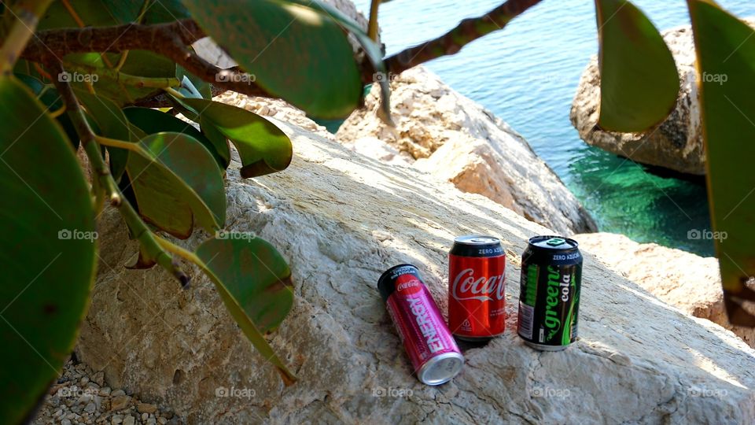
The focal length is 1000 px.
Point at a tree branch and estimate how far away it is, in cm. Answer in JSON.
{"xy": [145, 41], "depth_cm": 76.0}
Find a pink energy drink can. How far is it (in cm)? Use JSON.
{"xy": [420, 326], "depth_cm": 102.0}
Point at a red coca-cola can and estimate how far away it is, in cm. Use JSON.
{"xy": [476, 288], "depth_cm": 105.7}
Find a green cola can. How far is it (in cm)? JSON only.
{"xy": [550, 293], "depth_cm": 104.4}
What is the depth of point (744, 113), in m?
0.704
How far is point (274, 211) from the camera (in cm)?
115.7
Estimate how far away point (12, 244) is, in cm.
68.4
